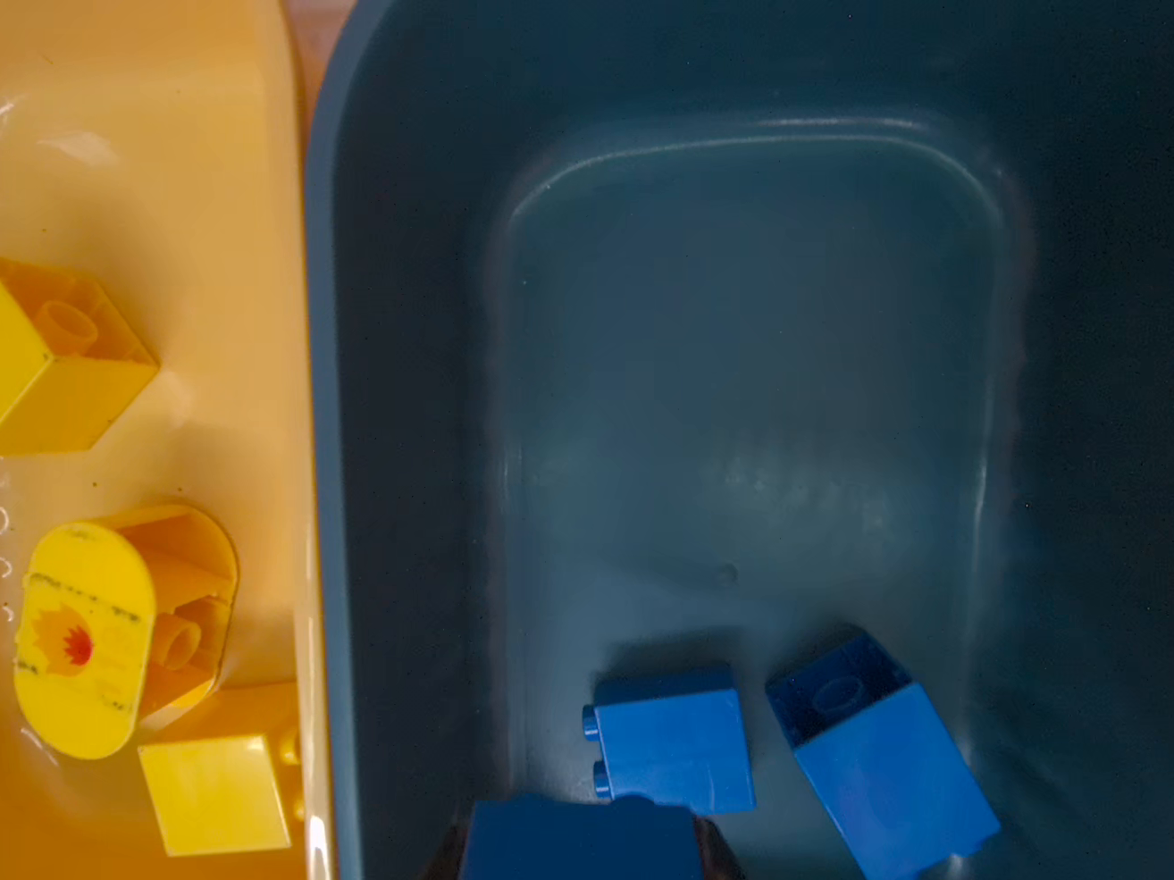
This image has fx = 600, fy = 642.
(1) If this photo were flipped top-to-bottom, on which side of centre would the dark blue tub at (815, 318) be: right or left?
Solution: right
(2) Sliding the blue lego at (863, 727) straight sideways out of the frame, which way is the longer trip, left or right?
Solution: left
